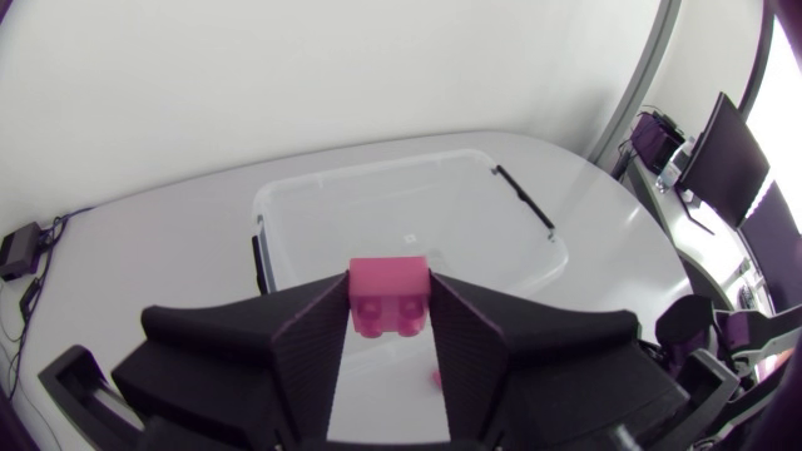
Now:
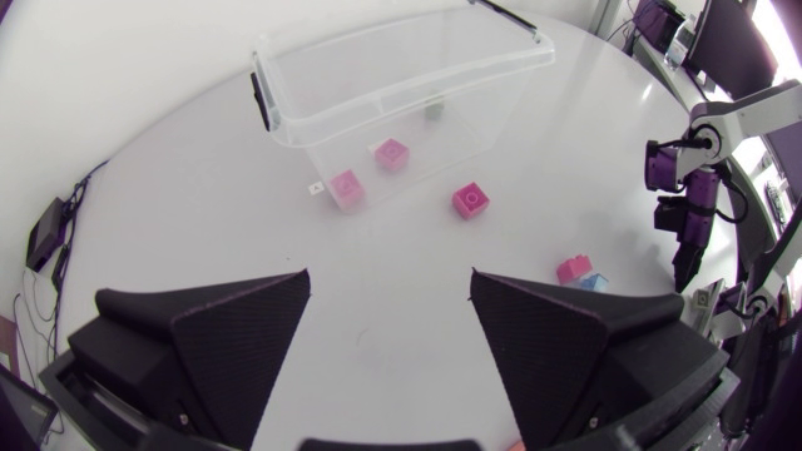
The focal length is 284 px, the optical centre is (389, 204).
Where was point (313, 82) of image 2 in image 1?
[316, 240]
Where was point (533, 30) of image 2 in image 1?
[551, 229]
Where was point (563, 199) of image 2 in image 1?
hidden
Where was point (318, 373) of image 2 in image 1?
out of view
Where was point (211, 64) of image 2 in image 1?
[209, 149]
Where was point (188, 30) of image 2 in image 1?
[192, 107]
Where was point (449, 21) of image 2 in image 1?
[465, 187]
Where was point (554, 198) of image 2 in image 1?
hidden
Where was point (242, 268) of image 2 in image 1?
hidden
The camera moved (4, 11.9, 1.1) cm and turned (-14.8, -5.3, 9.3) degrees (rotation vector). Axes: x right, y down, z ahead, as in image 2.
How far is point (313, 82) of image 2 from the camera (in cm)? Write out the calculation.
Same point in image 1: (316, 240)
Lens distortion: too large to triangulate
Estimated depth ≈ 31.8 cm
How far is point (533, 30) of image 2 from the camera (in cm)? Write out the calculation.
Same point in image 1: (551, 229)
Lens distortion: too large to triangulate
Estimated depth ≈ 23.6 cm
